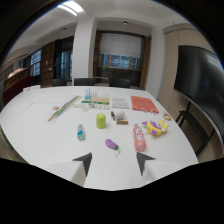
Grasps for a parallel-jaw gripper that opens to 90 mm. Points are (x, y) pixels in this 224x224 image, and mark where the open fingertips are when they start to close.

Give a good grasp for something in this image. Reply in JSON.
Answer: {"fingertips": [[76, 132], [84, 131]]}

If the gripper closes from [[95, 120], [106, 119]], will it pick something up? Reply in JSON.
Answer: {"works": true}

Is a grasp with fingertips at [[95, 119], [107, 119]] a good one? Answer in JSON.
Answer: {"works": true}

